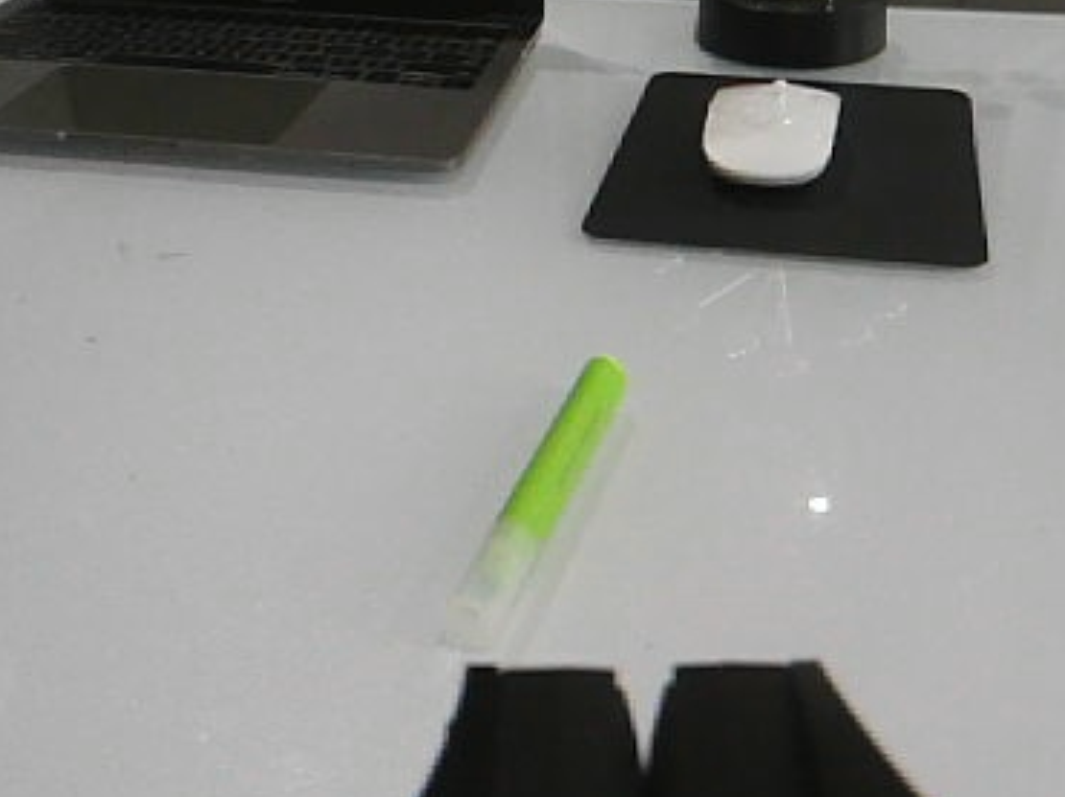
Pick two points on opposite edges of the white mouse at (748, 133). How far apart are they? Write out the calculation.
Actual size ≈ 5.6 cm
Opposite edges: (703, 133), (833, 133)
Size in the image = 833 − 703 = 130 px
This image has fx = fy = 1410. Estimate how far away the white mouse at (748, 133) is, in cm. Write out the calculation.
Distance from the camera = focal length × actual size / size in the image = 1410 × 5.6 / 130 = 60.7 cm
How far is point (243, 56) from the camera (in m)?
0.735
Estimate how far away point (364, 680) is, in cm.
35.6
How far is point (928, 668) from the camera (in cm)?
36.3
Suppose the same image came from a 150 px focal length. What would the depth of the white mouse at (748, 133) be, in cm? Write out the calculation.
Distance from the camera = focal length × actual size / size in the image = 150 × 5.6 / 130 = 6.5 cm
